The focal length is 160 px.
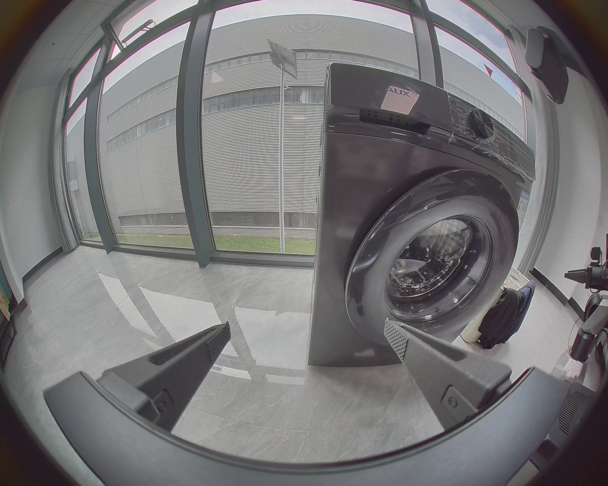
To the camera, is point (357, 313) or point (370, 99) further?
point (357, 313)

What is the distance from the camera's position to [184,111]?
655mm

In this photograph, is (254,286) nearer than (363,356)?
No

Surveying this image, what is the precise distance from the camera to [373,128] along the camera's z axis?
206mm

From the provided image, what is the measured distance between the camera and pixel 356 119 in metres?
0.20

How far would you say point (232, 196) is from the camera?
40.02 inches

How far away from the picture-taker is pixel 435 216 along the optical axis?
0.781 feet

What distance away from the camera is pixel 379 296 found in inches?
12.35

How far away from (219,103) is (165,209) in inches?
34.62

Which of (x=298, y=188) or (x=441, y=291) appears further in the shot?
(x=298, y=188)

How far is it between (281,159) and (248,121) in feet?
1.02

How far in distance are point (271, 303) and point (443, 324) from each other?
0.75m

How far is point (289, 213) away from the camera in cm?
105.1

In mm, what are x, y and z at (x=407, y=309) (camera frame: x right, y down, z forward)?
(291, 186, 396)

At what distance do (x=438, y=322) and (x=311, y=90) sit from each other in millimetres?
1180

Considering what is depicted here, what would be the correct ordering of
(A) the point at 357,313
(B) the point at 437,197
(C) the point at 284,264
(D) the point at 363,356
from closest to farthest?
(B) the point at 437,197 → (A) the point at 357,313 → (D) the point at 363,356 → (C) the point at 284,264

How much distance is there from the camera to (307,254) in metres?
1.18

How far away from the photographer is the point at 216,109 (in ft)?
2.52

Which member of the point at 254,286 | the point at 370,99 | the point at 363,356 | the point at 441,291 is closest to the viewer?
the point at 370,99

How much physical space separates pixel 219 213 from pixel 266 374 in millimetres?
1008

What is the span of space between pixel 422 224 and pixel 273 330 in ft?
2.28

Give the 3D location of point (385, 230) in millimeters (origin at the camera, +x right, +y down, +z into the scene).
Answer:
(129, -19, 245)

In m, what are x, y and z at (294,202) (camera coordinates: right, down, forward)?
(-0.053, -0.253, 1.015)
